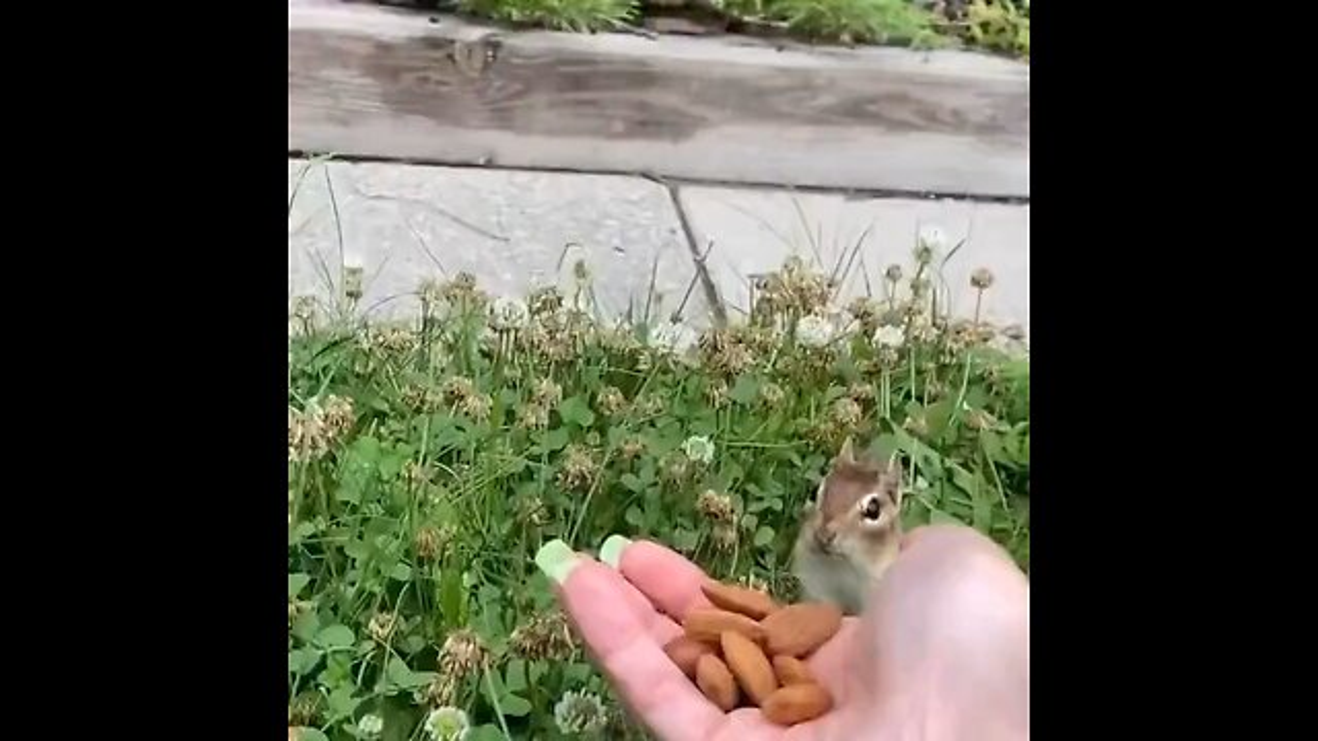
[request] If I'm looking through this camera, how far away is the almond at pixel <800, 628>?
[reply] 85.5 centimeters
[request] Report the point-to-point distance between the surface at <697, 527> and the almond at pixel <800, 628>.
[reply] 4.6 centimeters
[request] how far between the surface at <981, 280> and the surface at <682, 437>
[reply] 10.6 centimeters
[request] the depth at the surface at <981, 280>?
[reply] 88.4 centimeters
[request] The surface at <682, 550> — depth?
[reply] 86.9 centimeters
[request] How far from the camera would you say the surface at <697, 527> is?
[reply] 87.1 centimeters
